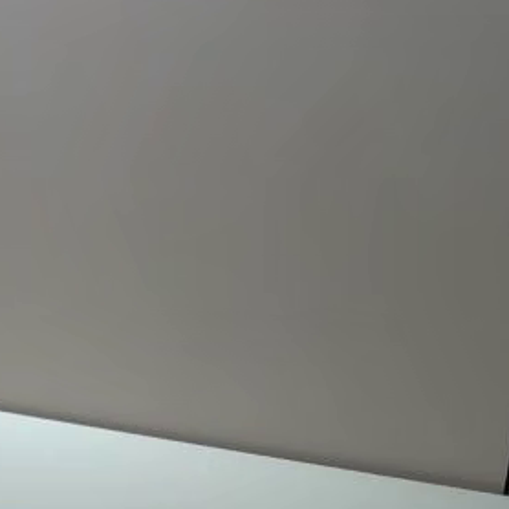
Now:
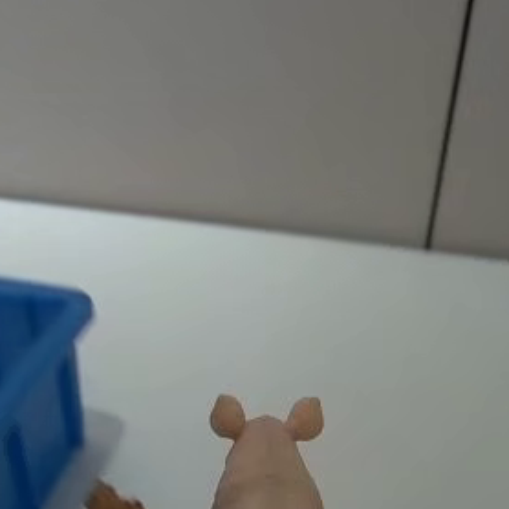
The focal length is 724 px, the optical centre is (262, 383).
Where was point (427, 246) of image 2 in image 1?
[506, 490]
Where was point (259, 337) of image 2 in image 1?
out of view
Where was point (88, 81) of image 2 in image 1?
[203, 339]
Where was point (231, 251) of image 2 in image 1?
[325, 493]
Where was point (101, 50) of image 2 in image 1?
[216, 315]
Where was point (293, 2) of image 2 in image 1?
[384, 286]
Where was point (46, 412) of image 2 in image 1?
out of view
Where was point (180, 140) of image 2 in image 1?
[280, 389]
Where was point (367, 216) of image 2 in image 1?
[449, 460]
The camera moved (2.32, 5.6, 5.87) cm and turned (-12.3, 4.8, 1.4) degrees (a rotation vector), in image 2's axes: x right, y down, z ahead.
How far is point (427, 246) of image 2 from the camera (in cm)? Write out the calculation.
Match in image 1: (506, 490)
Lens distortion: small
Corrected for the turn = (506, 490) rotated by (12.3, -4.8, -1.4) degrees = (439, 328)
Shift in y = 328 - 246 = 82 px
Pixels from centre = 328 - 383 = -55 px
Depth = (focal length · move down - pixels from centre · move ahead) / shift = (724 · 5.6 - (-55) · 5.87) / 82 = (4054.4 - (-322.85)) / 82 = 4377.25 / 82 = 53.4 cm
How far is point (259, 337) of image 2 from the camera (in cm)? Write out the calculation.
Match in image 1: out of view, so can't triangulate
Estimated depth ≈ 42.2 cm
